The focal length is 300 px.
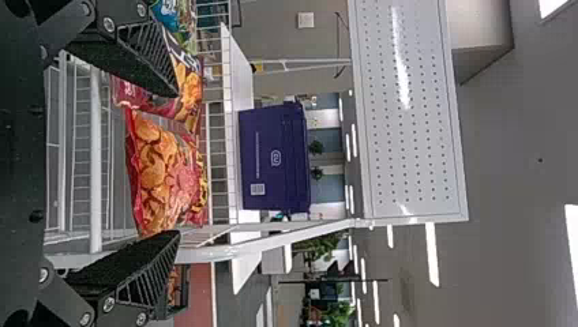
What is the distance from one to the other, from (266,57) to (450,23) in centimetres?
143.2

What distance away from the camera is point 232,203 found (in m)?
1.35

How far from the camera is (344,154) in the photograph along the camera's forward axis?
6067 millimetres

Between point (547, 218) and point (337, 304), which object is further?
point (337, 304)

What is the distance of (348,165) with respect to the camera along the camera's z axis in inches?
236.78

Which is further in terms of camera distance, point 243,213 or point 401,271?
point 401,271

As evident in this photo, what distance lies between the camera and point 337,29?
2.33m

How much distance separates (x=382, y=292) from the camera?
6680 millimetres

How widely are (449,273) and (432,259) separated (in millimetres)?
424

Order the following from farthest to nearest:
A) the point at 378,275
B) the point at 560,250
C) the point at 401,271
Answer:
the point at 378,275
the point at 401,271
the point at 560,250

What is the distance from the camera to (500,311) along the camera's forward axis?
2549mm

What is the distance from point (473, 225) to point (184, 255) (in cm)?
326.2

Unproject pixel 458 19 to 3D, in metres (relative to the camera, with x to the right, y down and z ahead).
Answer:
(1.256, -1.084, 2.229)

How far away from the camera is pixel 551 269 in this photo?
1958 mm

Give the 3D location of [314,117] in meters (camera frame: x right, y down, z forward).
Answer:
(0.427, -0.913, 6.099)

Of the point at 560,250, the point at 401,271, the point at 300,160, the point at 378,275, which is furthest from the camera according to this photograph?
the point at 378,275

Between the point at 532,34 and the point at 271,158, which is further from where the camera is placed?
the point at 532,34

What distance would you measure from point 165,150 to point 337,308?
7.69 m

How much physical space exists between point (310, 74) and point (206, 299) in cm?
193.6

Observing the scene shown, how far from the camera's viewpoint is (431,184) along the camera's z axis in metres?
0.57

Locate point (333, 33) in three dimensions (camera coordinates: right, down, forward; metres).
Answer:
(0.314, -1.018, 2.328)

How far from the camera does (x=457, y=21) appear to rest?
2229 millimetres

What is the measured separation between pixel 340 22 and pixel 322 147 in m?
3.84
